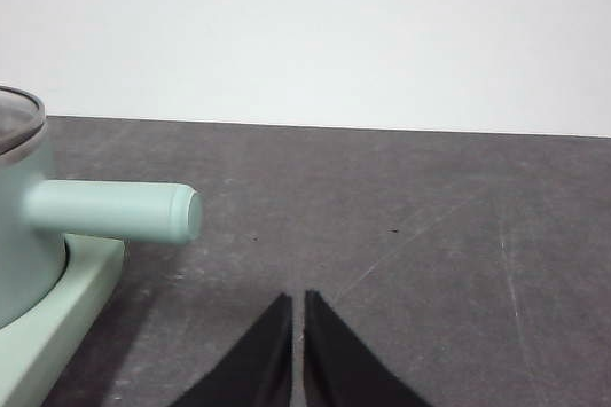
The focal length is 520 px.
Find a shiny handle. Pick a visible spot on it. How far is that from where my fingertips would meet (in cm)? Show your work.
Where the fingertips would meet: at (299, 310), depth ≈ 12.3 cm
Shiny handle: at (147, 211), depth ≈ 24.9 cm
Forward = object depth − fingertip depth = 24.9 − 12.3 = 12.6 cm
Right of the fingertips ≈ -7.2 cm
Down from the fingertips ≈ -1.7 cm
Total distance = √(forward² + right² + down²) = √(12.6² + (-7.2)² + (-1.7)²) = 14.6 cm
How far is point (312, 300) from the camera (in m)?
0.114
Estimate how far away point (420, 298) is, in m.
0.380
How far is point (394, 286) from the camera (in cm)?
39.5
